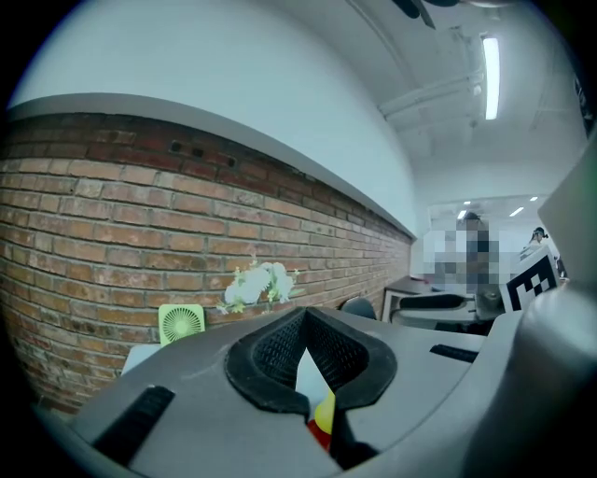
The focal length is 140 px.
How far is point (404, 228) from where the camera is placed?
1477mm

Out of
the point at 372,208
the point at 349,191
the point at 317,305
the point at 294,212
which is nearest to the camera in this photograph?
the point at 294,212

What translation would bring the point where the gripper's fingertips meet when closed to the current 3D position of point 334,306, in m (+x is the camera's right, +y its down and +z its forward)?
(0.177, 0.345, 0.658)

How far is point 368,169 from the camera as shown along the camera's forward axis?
78.9 centimetres

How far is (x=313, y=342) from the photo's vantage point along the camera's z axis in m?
0.091

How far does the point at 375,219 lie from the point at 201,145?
1.259 m

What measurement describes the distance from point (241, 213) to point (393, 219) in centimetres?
127.7

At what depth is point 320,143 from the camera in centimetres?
50.8

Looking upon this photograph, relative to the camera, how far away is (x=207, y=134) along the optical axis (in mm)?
367

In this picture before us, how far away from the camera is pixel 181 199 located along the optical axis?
337 mm

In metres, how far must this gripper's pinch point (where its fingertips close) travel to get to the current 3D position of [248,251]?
0.414

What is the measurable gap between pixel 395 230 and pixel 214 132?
1.864m

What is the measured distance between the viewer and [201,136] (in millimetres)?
355

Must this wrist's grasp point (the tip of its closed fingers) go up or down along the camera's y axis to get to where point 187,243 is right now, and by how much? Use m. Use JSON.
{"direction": "up", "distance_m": 0.039}

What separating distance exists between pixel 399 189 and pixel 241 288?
1.667m

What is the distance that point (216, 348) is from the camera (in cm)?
5.2

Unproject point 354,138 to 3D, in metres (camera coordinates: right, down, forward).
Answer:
(0.297, -0.579, 0.693)

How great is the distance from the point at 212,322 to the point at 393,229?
180.0cm

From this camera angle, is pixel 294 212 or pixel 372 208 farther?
pixel 372 208

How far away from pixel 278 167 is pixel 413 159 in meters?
3.261

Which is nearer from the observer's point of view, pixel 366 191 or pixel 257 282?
pixel 257 282

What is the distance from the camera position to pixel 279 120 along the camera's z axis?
0.385 m

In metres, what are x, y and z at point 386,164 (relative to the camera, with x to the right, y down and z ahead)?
(0.738, -0.649, 1.055)

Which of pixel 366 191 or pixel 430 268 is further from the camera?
pixel 430 268

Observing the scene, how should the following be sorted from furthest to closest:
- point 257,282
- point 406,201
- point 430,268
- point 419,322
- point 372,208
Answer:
1. point 430,268
2. point 406,201
3. point 372,208
4. point 257,282
5. point 419,322

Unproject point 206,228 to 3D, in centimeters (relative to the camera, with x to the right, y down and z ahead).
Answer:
(-29.7, -3.2, 38.7)

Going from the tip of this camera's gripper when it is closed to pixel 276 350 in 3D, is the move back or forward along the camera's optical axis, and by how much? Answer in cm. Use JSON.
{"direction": "back", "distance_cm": 3.8}
